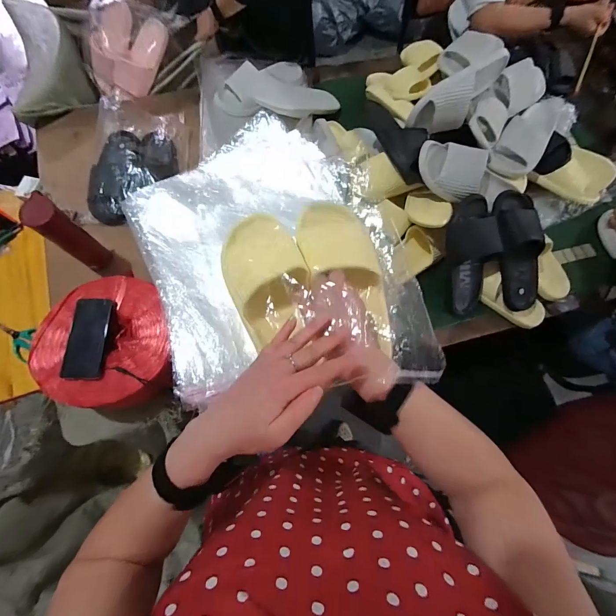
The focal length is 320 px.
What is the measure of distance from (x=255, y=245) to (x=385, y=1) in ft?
8.646

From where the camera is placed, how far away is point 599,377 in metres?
1.087

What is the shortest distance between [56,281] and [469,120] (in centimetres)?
112.2

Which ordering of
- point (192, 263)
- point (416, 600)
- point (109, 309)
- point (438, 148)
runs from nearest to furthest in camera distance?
point (416, 600) → point (192, 263) → point (109, 309) → point (438, 148)

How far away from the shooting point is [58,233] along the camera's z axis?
2.277 ft

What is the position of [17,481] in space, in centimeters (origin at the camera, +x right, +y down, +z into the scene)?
(-64.2, 38.3, 71.4)

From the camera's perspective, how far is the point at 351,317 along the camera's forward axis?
366 mm

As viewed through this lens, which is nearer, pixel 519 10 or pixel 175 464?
pixel 175 464

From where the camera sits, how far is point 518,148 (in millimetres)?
826

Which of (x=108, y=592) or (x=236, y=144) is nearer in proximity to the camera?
(x=108, y=592)

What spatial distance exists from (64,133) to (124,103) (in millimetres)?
198

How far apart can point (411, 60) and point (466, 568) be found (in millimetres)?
1328

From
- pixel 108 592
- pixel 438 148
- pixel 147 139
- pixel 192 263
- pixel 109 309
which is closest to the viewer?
pixel 108 592

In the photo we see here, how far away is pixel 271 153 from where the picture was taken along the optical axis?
57.1 cm

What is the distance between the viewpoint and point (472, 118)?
78.9cm

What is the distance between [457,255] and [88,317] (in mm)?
822

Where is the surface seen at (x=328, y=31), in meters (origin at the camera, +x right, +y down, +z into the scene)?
(0.127, -1.755, 2.047)

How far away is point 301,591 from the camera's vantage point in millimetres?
225

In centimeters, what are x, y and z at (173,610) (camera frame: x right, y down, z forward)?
(-9.1, 20.3, 21.7)

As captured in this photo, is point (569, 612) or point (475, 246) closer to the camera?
point (569, 612)

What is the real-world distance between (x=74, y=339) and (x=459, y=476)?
0.706 m

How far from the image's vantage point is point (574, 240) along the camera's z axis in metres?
0.921

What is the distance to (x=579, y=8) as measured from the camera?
110.2 centimetres
